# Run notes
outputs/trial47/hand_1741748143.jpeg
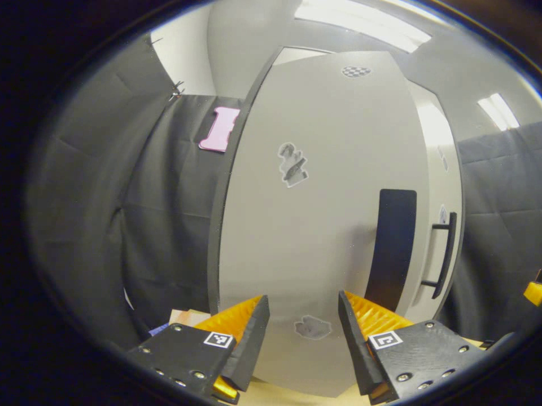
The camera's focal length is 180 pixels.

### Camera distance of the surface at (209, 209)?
about 83.2 centimeters

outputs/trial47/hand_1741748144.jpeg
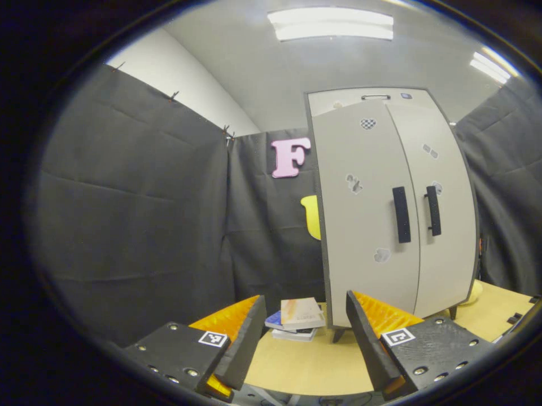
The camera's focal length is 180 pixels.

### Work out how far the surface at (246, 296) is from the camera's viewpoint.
about 106.8 centimeters

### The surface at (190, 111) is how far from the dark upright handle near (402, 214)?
about 134.3 centimeters

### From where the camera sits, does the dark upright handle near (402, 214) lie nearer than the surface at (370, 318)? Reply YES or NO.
NO

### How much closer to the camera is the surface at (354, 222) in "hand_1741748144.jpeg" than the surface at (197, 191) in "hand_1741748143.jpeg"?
39.4 centimeters

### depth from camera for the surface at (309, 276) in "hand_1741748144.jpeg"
about 102.3 centimeters

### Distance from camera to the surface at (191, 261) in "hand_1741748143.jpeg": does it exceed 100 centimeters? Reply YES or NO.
NO

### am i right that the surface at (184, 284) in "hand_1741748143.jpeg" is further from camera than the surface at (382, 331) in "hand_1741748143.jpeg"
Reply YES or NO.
YES

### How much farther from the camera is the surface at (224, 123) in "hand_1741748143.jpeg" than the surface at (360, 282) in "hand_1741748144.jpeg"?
52.0 centimeters

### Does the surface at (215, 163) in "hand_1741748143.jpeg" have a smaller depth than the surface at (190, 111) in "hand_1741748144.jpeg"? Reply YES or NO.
YES

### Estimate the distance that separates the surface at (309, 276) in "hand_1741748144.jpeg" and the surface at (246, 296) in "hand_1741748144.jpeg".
about 45.9 centimeters

